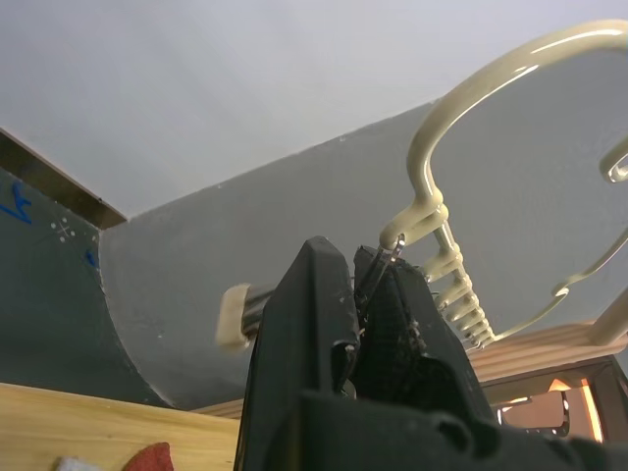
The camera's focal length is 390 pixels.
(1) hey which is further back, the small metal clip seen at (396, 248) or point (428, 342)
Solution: The small metal clip seen at (396, 248)
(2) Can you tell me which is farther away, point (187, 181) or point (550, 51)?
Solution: Point (187, 181)
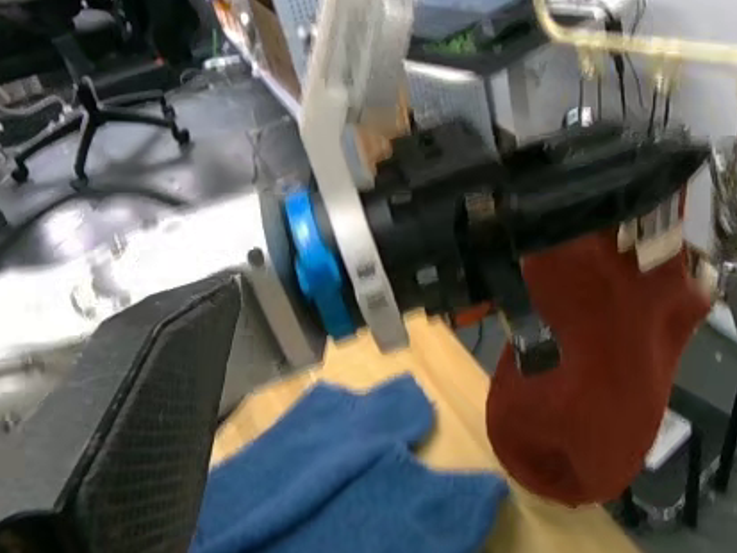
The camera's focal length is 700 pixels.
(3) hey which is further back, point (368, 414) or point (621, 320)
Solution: Point (368, 414)
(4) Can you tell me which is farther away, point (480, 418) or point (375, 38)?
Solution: Point (480, 418)
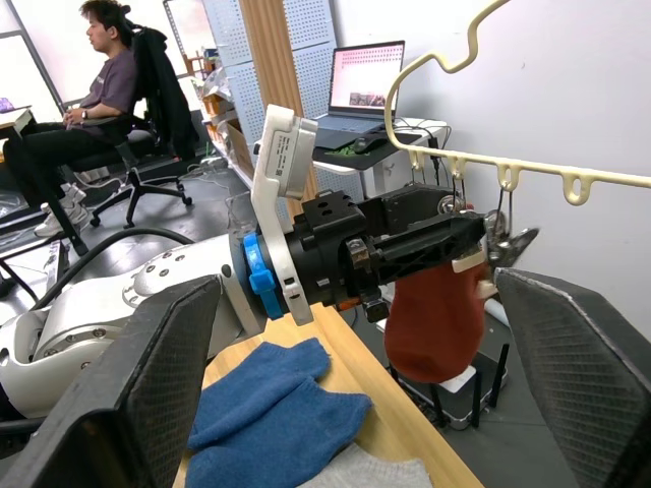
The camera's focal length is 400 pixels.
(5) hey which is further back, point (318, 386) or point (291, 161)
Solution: Point (318, 386)
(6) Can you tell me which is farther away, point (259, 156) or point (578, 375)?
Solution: Point (259, 156)
